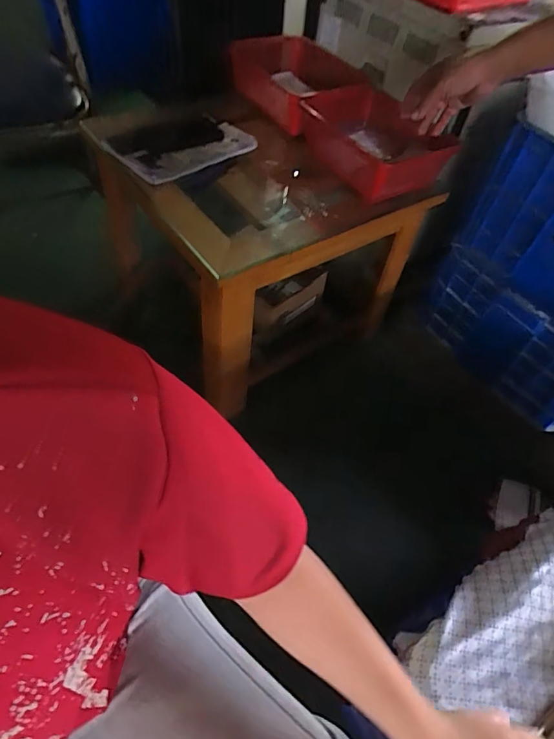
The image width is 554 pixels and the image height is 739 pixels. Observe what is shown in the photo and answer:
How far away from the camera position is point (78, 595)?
22.1 centimetres

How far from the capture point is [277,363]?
108.8 centimetres

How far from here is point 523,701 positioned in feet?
1.48

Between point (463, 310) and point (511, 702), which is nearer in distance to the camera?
point (511, 702)

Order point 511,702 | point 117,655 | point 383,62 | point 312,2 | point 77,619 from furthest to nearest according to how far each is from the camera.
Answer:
1. point 312,2
2. point 383,62
3. point 511,702
4. point 117,655
5. point 77,619

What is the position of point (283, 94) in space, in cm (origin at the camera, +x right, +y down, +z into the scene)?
(1.3, -52.5, 83.6)

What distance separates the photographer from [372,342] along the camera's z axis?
1.12m

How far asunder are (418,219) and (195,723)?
0.87 meters

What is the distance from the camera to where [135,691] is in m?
0.40

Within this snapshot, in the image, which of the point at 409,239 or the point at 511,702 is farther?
the point at 409,239

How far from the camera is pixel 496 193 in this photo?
31.97 inches

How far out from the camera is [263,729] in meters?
0.38

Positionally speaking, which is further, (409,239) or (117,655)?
(409,239)

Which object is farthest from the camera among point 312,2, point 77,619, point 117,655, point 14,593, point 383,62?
point 312,2

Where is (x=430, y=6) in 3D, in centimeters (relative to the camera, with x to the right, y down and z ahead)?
(26.3, -62.1, 74.7)

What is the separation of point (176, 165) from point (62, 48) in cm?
56.0

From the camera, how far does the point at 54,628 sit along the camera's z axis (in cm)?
21.7

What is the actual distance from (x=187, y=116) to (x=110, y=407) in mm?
929

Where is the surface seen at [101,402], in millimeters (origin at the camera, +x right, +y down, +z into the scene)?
(-69, 13, 171)

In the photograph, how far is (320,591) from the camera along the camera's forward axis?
35.9cm

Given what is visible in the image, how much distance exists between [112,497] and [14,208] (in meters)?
1.27

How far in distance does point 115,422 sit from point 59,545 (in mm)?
56

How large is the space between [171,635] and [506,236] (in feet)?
2.74
